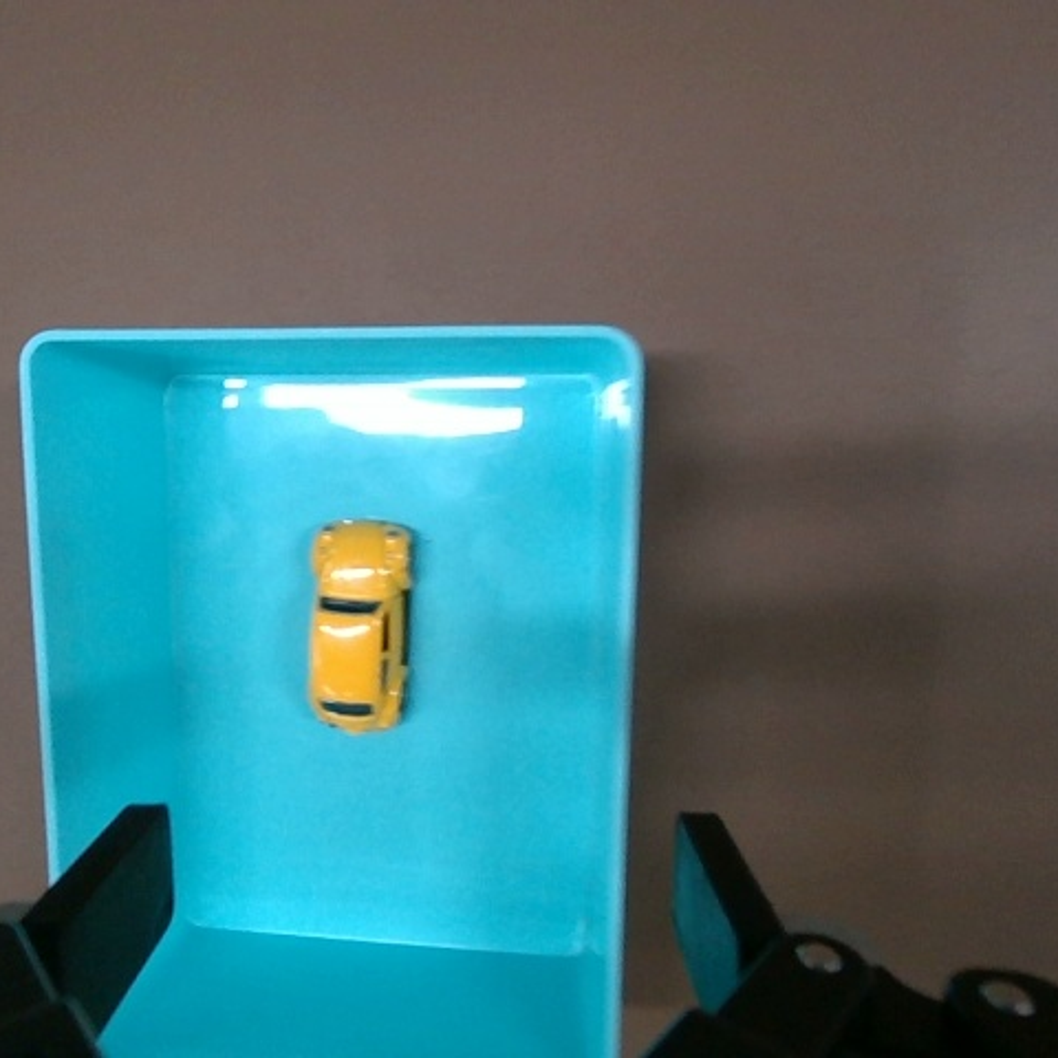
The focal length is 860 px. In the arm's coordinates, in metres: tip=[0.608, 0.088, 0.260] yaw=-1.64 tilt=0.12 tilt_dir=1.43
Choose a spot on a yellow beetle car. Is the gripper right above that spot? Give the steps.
Yellow beetle car: pixel (362, 560)
Going straight down, the gripper lands at: (524, 619)
Error right in the picture ~ -0.072 m
Error up in the picture ~ 0.033 m
Picture right, in the arm's axes = (cos(yaw), sin(yaw)) = (cos(-1.64), sin(-1.64)) = (-0.069, -0.998)
Picture up, in the arm's axes = (-sin(yaw), cos(yaw)) = (0.998, -0.069)
Move = error right * picture right + error up * picture up = -0.072 * (-0.069, -0.998) + 0.033 * (0.998, -0.069) = (0.038, 0.070) m
Goal = tip + move = (0.608, 0.088) + (0.038, 0.070) = (0.646, 0.158) m
Length of the move = sqrt(0.038**2 + 0.070**2) = 0.080 m
Lined up (within 0.02 m)? 0.080 >= 0.02, so no
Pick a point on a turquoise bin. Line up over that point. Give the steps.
Turquoise bin: pixel (406, 891)
Going straight down, the gripper lands at: (524, 619)
Error right in the picture ~ -0.065 m
Error up in the picture ~ -0.148 m
Picture right, in the arm's axes = (cos(yaw), sin(yaw)) = (cos(-1.64), sin(-1.64)) = (-0.069, -0.998)
Picture up, in the arm's axes = (-sin(yaw), cos(yaw)) = (0.998, -0.069)
Move = error right * picture right + error up * picture up = -0.065 * (-0.069, -0.998) + (-0.148) * (0.998, -0.069) = (-0.143, 0.075) m
Goal = tip + move = (0.608, 0.088) + (-0.143, 0.075) = (0.465, 0.163) m
Length of the move = sqrt((-0.143)**2 + 0.075**2) = 0.161 m
Lined up to begin with (within 0.02 m)? 0.161 >= 0.02, so no
